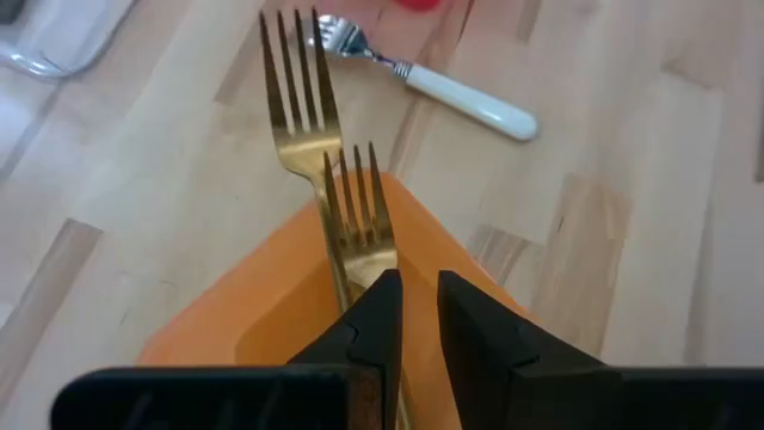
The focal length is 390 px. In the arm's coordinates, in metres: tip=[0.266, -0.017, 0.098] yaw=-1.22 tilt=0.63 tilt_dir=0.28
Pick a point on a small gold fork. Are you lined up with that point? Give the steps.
Small gold fork: at (370, 259)
Spot straight below the gripper: (394, 306)
Error right in the image ≈ -0.014 m
Error up in the image ≈ 0.015 m
Image right, in the arm's axes = (cos(yaw), sin(yaw)) = (cos(-1.22), sin(-1.22)) = (0.344, -0.939)
Image up, in the arm's axes = (-sin(yaw), cos(yaw)) = (0.939, 0.344)
Move = error right × image right + error up × image up = -0.014 × (0.344, -0.939) + 0.015 × (0.939, 0.344) = (0.009, 0.018) m
New position = tip + move = (0.266, -0.017) + (0.009, 0.018) = (0.275, 0.001) m
Distance to move = √(0.009² + 0.018²) = 0.02012 m
Lined up (within 0.02 m)? 0.02012 ≥ 0.02, so no
